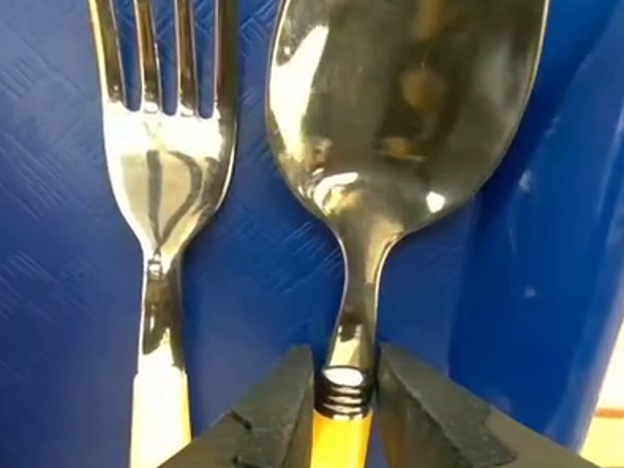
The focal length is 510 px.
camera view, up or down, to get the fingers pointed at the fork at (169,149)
up
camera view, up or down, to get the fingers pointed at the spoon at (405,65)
up
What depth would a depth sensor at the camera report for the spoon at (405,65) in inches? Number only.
3
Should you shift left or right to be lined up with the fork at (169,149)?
left
